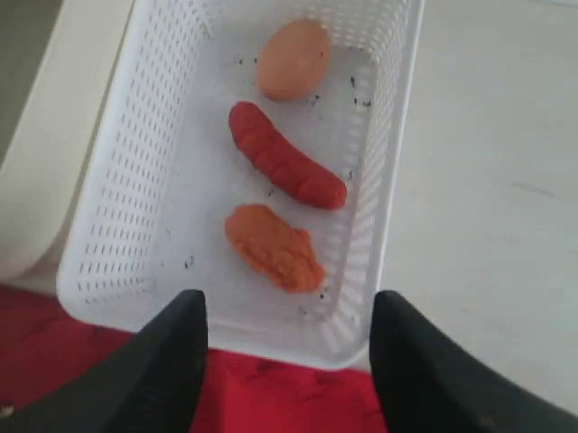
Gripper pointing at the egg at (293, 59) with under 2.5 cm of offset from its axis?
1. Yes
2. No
2
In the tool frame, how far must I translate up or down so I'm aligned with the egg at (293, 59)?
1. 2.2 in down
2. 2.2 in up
2
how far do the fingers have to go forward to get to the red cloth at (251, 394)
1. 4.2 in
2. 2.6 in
1
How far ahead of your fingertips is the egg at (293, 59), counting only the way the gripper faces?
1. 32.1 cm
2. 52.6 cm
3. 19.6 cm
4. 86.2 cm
3
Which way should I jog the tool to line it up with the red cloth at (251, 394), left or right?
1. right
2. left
2
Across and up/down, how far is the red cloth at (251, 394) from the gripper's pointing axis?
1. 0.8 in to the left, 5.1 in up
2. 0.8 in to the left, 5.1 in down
2
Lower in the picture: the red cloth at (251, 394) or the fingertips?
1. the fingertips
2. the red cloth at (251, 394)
2
